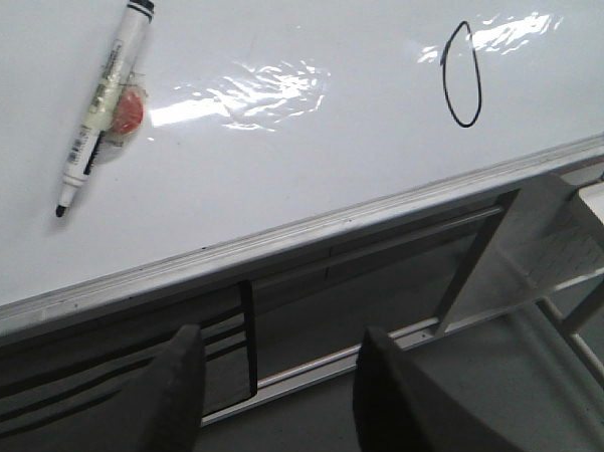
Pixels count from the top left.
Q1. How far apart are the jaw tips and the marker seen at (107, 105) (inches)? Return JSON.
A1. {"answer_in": 8.7}

